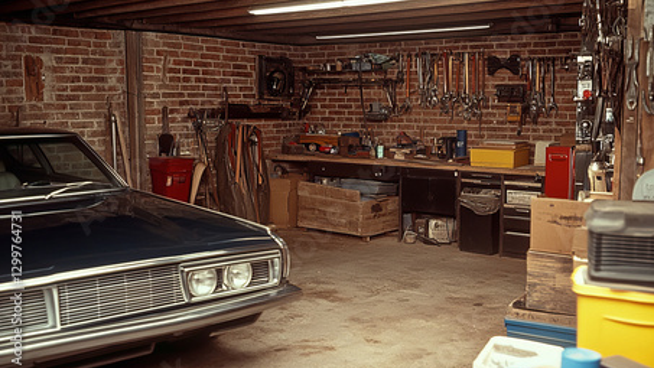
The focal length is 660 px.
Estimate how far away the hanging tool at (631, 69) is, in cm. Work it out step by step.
Opposite edges: (633, 37), (631, 110)
True span across the line of sight ≈ 35.2 cm
Apparent span = √((633 − 631)² + (110 − 37)²) = 73 px
Distance from the camera = focal length × true span / apparent span = 660 × 35.2 / 73 = 318.2 cm
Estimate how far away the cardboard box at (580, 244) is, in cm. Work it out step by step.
Opposite edges: (582, 226), (581, 259)
True span across the line of sight ≈ 16.6 cm
Apparent span = √((582 − 581)² + (259 − 226)²) = 33 px
Distance from the camera = focal length × true span / apparent span = 660 × 16.6 / 33 = 332.0 cm
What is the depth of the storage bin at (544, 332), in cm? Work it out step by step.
Opposite edges: (504, 326), (575, 338)
True span across the line of sight ≈ 39.7 cm
Apparent span = √((575 − 504)² + (338 − 326)²) = 72 px
Distance from the camera = focal length × true span / apparent span = 660 × 39.7 / 72 = 363.9 cm
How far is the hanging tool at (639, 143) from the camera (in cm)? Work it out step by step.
Opposite edges: (639, 108), (639, 177)
True span across the line of sight ≈ 32.6 cm
Apparent span = 177 − 108 = 69 px
Distance from the camera = focal length × true span / apparent span = 660 × 32.6 / 69 = 311.8 cm
